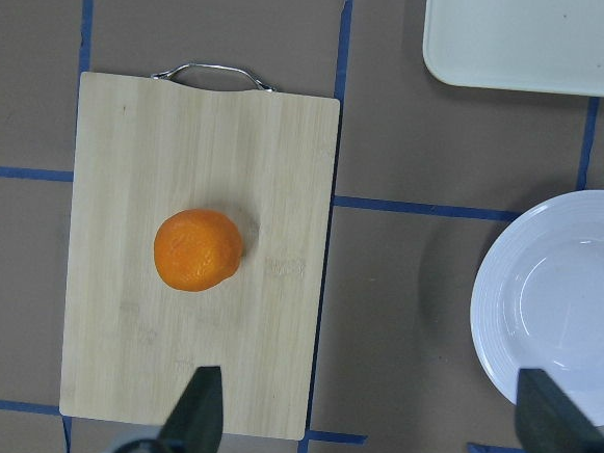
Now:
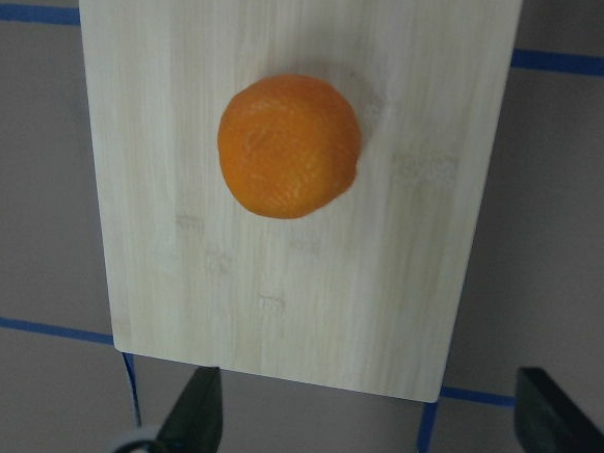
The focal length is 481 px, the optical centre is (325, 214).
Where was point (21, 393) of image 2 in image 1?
out of view
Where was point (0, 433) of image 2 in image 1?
out of view
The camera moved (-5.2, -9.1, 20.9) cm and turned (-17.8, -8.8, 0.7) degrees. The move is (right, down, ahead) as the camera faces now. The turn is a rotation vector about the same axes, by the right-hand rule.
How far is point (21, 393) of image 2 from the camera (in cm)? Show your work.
Same point in image 1: out of view, so can't triangulate
Depth ≈ 41.6 cm
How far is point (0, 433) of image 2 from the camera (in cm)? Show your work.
Same point in image 1: out of view, so can't triangulate
Depth ≈ 44.3 cm
